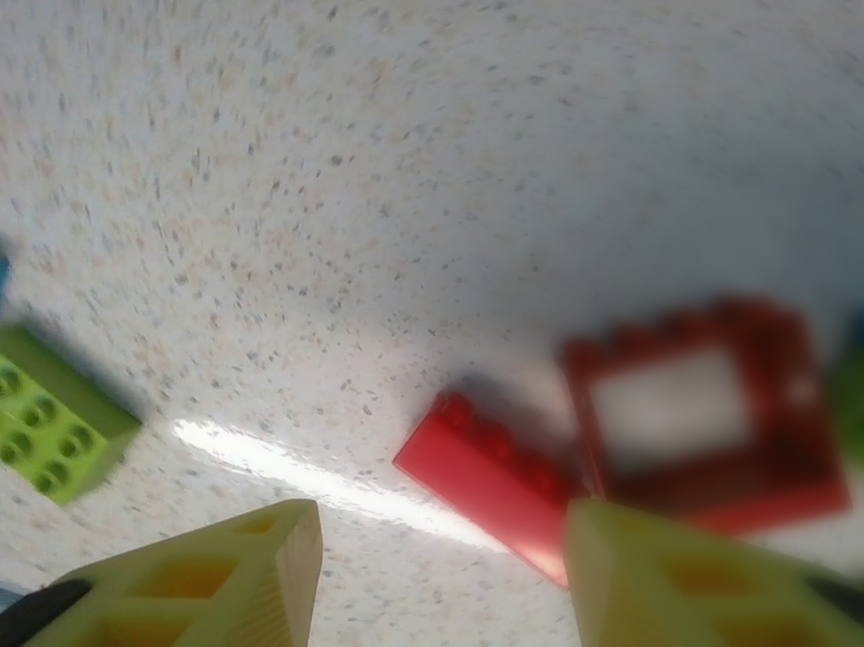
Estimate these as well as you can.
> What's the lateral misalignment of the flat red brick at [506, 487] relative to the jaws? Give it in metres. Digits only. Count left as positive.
-0.019
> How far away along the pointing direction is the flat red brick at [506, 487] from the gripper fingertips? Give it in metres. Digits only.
0.048
